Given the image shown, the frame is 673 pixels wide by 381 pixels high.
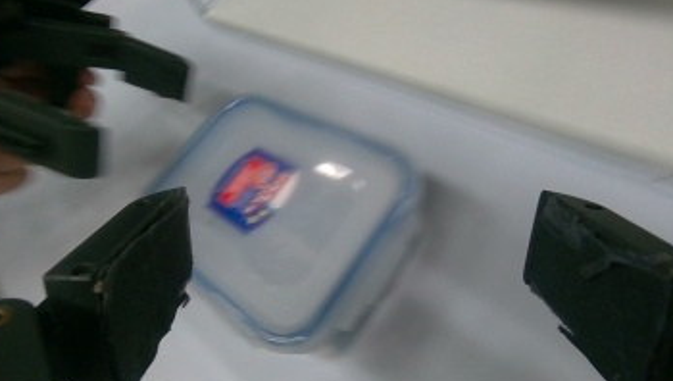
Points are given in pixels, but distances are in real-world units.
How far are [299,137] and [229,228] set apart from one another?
51 millimetres

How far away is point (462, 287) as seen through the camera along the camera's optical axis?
183 mm

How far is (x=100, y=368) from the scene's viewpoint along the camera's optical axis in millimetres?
62

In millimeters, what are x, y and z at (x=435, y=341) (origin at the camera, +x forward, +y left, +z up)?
(175, -41, -63)

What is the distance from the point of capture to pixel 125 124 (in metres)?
0.333

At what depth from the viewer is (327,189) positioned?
0.554 ft

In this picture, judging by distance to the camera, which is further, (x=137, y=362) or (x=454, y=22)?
(x=454, y=22)

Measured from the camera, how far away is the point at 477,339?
17.1cm

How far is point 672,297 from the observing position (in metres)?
0.062

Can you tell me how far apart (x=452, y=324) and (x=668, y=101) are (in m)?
0.131

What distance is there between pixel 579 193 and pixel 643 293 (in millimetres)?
137

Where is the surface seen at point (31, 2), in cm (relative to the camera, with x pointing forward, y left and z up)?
(21.0, 16.0, 9.8)

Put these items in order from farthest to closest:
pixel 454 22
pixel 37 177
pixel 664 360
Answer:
pixel 37 177
pixel 454 22
pixel 664 360

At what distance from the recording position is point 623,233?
7.3 cm

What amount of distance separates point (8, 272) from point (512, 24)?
1.198ft

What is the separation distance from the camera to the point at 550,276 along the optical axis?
87mm

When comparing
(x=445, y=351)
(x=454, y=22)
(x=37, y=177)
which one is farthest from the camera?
(x=37, y=177)

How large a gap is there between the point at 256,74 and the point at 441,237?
19.1cm

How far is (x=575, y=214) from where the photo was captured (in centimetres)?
8.0

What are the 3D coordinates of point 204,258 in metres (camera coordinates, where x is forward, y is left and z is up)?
(0.170, 0.054, -0.028)

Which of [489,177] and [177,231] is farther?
[489,177]

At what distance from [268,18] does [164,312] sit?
289 mm

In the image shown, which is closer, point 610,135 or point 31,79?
point 610,135
